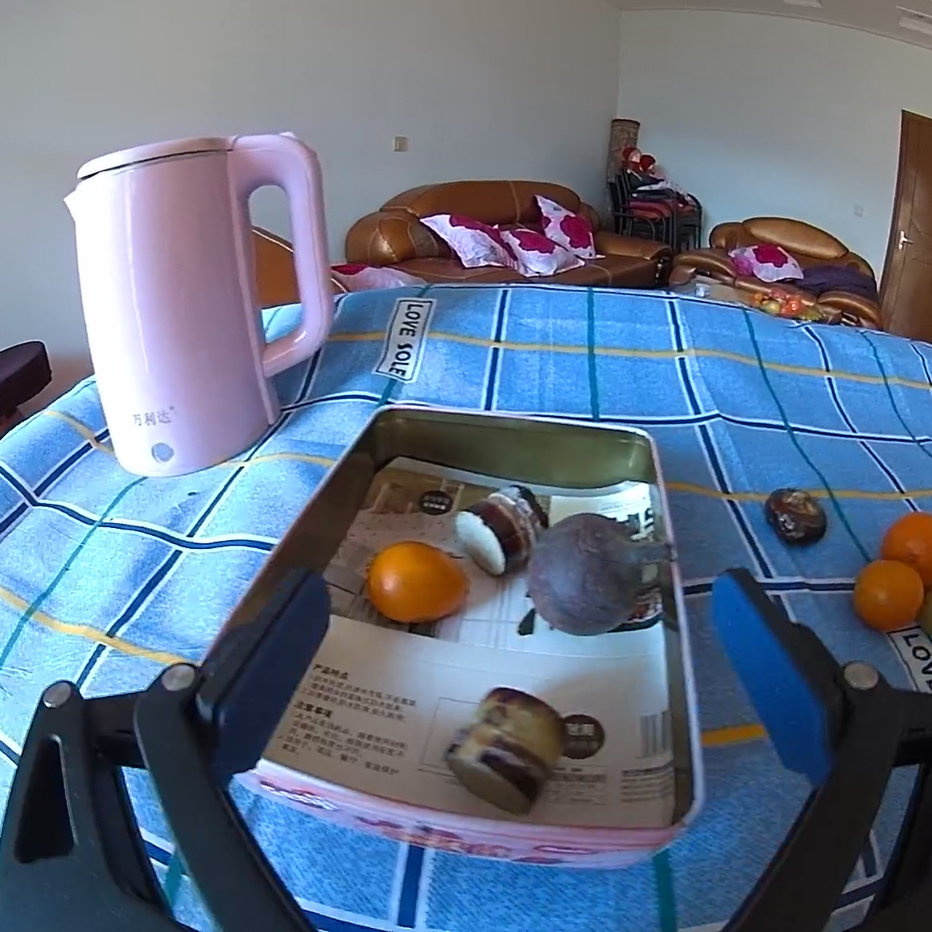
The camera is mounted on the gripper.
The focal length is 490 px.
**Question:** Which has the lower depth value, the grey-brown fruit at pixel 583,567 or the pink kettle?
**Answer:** The grey-brown fruit.

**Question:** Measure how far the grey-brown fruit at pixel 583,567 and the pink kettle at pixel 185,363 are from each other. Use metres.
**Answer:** Approx. 0.266 m.

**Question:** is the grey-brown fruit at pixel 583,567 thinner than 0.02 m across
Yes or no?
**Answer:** No.

